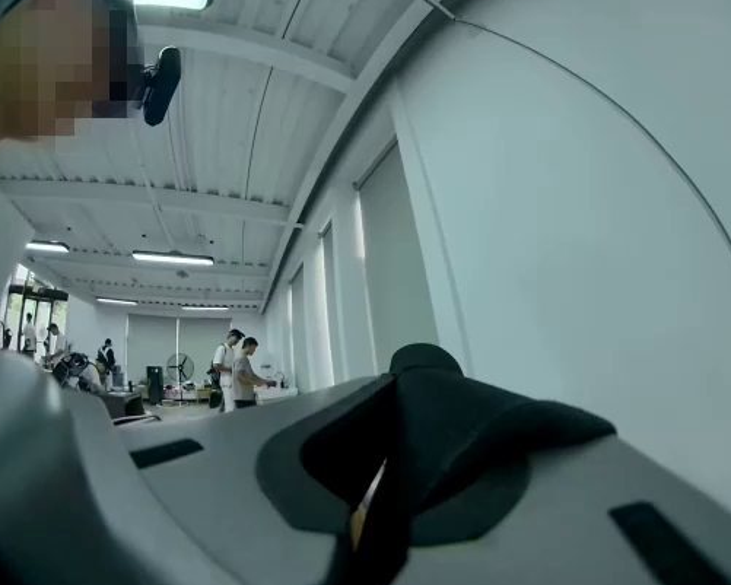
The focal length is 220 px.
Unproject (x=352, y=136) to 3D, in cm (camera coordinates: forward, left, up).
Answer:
(146.7, 13.2, 119.5)

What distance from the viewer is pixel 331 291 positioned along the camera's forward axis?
2.267 metres

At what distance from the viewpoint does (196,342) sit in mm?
4792

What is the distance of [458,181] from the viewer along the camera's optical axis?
647 millimetres

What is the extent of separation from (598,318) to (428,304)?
0.738 metres

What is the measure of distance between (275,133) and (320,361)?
2.161 metres

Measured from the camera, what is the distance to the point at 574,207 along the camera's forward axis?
13.63 inches

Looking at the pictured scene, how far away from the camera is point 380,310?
1.423 m

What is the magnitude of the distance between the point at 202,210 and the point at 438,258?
2.615 meters

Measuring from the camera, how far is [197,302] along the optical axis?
4490 millimetres

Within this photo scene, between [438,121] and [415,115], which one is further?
[415,115]

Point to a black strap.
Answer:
[441,439]

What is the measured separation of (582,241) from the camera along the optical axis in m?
0.338

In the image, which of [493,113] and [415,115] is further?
[415,115]

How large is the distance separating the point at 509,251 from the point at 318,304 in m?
2.124

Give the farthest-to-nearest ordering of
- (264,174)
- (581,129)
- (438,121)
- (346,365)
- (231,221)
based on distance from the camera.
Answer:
(231,221) → (264,174) → (346,365) → (438,121) → (581,129)

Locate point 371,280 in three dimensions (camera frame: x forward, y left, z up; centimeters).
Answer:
(152.6, -3.9, 8.1)

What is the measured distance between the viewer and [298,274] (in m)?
3.613
